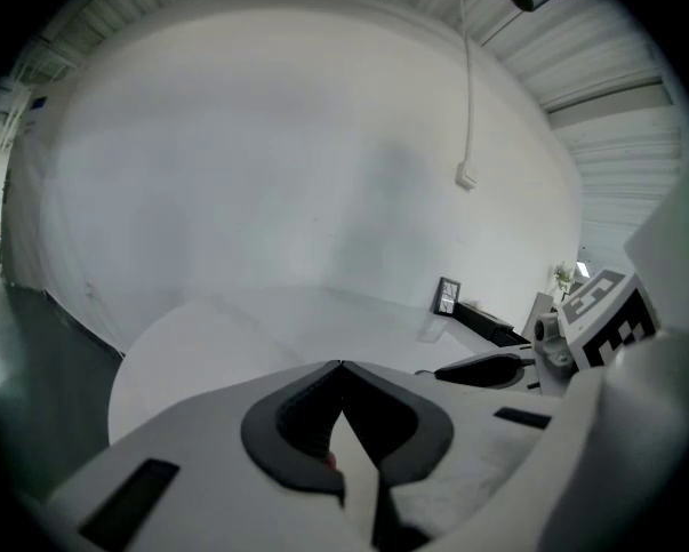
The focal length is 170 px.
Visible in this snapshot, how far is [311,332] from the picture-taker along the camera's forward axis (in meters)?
0.299

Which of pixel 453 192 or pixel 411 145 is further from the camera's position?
pixel 453 192

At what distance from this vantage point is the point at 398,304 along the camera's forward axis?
637 millimetres

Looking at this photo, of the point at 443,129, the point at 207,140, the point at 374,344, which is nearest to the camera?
the point at 374,344

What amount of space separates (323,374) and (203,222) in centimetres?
65.2

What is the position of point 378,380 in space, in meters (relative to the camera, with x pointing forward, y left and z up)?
(0.079, -0.018, -0.053)

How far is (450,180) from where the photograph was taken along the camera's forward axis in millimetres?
580

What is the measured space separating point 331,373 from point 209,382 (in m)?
0.147

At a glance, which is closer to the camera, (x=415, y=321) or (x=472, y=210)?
(x=415, y=321)

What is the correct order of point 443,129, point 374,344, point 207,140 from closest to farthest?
point 374,344 → point 207,140 → point 443,129

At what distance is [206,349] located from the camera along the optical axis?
170 millimetres

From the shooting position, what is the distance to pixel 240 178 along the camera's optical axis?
0.468 meters

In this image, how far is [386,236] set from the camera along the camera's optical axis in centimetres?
58.6

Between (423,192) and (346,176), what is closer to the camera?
(346,176)

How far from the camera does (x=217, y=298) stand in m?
0.292

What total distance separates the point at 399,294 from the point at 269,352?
532 mm

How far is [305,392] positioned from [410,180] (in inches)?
26.85

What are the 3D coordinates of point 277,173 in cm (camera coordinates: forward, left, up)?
(48.5, 21.4, 33.2)

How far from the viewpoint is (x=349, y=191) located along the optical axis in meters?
0.535

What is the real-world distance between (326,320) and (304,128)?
60.3 centimetres

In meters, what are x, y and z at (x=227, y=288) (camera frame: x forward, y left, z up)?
(0.536, 0.409, -0.044)

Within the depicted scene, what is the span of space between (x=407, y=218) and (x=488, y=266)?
507 mm

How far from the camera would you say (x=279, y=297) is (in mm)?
403
